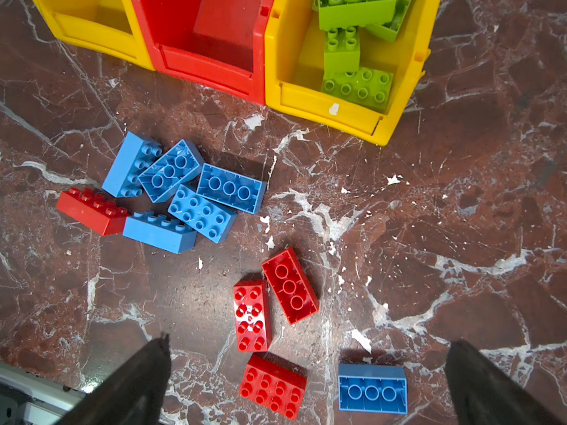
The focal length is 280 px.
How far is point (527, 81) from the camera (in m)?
0.269
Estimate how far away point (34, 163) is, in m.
0.342
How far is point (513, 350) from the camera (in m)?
0.274
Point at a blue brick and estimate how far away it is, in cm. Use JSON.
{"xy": [224, 187], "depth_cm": 28.7}
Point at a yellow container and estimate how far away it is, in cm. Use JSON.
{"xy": [293, 34], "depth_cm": 25.3}
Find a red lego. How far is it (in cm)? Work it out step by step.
Pixel: (274, 386)
Endpoints: (244, 373), (301, 400)
Size in the image = sqrt((301 - 244)^2 + (400 - 373)^2) = 63 px
Physical size: about 6.3 cm
Depth = focal length * physical size / size in the image = 280 * 6.3 / 63 = 28.0 cm
